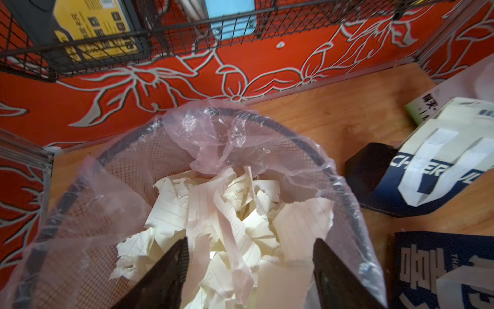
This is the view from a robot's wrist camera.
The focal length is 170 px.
- the lined receipt at <302, 222> side-to-side offset: right 5 cm
- distance from camera to the lined receipt at <302, 222>: 16 cm
